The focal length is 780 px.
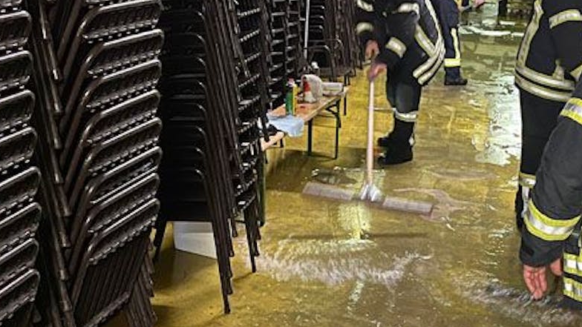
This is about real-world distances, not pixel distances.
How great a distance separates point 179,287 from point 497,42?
37.2 feet

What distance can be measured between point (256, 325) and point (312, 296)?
18.2 inches

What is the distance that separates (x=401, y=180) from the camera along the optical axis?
6.70 m

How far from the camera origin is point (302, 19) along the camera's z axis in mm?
7563

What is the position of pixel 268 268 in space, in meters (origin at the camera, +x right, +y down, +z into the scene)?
(-0.13, 0.66, 4.95)

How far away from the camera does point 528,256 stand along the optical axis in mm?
2712

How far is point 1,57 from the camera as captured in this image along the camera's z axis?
2351 millimetres

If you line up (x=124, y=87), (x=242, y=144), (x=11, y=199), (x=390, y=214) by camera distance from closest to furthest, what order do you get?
(x=11, y=199), (x=124, y=87), (x=242, y=144), (x=390, y=214)

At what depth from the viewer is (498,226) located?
5697 millimetres

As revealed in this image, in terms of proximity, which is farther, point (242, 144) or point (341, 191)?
point (341, 191)

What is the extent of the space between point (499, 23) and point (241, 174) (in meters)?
14.1

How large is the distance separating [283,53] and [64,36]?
3202 millimetres

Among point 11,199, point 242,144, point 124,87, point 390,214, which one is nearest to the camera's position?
point 11,199

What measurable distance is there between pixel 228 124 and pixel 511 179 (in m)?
3.43

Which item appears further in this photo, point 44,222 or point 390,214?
point 390,214

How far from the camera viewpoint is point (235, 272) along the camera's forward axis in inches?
193

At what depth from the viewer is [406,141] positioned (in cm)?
715

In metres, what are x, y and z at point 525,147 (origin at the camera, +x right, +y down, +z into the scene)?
(1.56, -0.11, 5.07)

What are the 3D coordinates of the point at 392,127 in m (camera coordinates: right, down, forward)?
(1.10, -0.40, 8.43)

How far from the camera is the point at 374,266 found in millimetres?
4971

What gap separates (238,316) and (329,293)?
581 millimetres

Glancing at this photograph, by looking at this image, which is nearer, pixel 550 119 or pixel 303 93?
pixel 550 119

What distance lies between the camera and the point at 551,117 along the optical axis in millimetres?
5024
